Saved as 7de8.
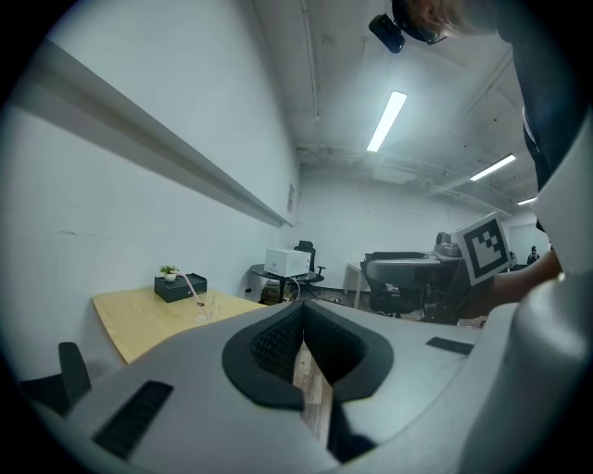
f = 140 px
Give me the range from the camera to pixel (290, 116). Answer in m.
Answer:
1.83 meters
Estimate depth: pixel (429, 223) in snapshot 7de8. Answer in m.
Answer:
2.83 meters
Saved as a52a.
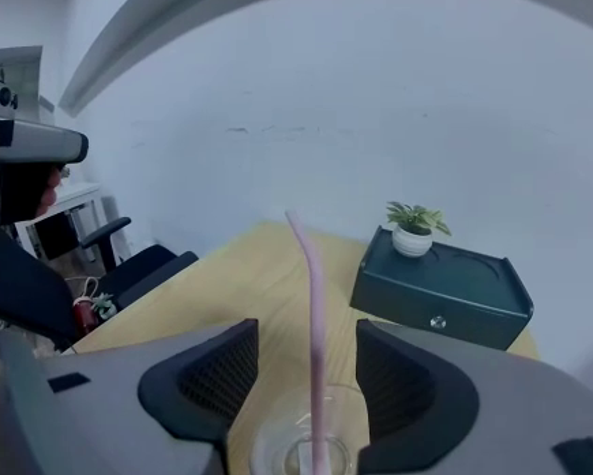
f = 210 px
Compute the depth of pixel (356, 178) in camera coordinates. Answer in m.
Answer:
0.43 meters
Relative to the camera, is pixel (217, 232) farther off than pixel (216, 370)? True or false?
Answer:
True
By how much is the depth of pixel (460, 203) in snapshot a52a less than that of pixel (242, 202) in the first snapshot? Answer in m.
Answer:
1.00 meters
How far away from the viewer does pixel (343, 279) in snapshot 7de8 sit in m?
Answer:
3.09 meters
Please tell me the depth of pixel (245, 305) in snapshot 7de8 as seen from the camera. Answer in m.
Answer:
0.65 meters
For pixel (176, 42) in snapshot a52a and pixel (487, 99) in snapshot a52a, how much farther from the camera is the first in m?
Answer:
0.23 meters
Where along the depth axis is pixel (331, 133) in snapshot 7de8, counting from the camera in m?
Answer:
2.18 meters
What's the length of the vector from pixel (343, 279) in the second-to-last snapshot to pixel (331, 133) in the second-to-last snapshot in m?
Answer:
3.05 meters
